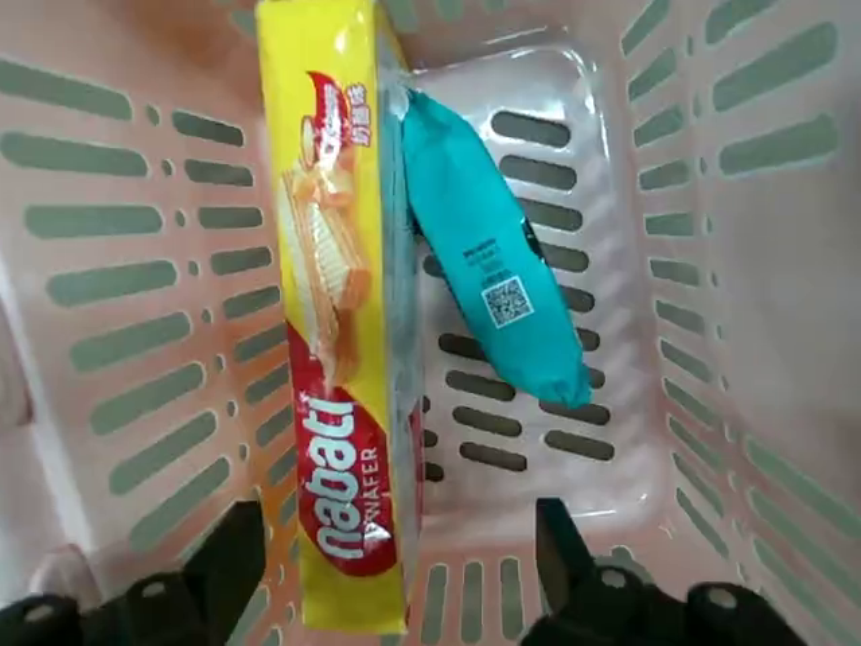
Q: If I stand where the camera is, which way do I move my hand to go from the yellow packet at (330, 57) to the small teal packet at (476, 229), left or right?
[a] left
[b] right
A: b
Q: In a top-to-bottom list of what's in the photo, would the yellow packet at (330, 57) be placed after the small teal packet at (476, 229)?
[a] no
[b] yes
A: a
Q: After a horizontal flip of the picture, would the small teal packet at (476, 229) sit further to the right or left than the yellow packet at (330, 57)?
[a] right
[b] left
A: b
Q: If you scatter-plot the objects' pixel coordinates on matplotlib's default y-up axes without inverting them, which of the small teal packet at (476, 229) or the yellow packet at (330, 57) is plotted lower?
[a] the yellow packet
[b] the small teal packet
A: a
